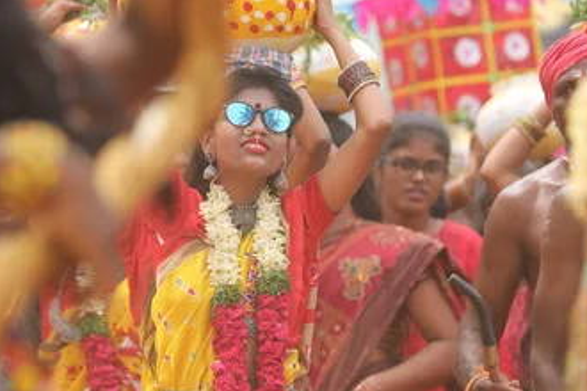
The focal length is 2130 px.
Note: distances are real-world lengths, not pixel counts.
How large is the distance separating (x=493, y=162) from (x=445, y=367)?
1.06 m

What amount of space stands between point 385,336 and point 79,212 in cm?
523

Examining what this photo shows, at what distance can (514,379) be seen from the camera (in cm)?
774

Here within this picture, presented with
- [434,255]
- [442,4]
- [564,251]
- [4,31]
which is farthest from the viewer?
[442,4]

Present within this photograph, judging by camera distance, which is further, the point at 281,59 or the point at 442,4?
the point at 442,4

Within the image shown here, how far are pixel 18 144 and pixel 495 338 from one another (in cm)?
398

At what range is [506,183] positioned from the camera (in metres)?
8.67

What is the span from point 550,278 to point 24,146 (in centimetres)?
349

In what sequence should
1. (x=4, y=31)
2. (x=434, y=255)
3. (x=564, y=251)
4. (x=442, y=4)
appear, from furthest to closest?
(x=442, y=4)
(x=434, y=255)
(x=564, y=251)
(x=4, y=31)

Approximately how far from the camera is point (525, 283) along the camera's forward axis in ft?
26.0

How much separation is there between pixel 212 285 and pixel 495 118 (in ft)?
10.3

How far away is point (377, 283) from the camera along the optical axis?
8221 millimetres

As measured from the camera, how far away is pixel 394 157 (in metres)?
9.39

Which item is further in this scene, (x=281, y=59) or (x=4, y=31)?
(x=281, y=59)

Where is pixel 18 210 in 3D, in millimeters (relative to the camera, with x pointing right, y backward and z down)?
(-413, -3182, 23)

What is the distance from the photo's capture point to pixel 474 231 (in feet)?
31.6

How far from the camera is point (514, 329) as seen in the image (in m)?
8.05

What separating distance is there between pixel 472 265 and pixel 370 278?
3.50ft

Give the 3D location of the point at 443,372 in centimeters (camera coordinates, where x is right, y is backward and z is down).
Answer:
(57, -808, 67)

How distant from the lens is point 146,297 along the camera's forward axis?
706 centimetres

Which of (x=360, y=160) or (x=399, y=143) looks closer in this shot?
(x=360, y=160)

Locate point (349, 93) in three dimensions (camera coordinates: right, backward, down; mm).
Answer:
(185, -7019, -337)

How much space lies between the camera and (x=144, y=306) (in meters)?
7.08
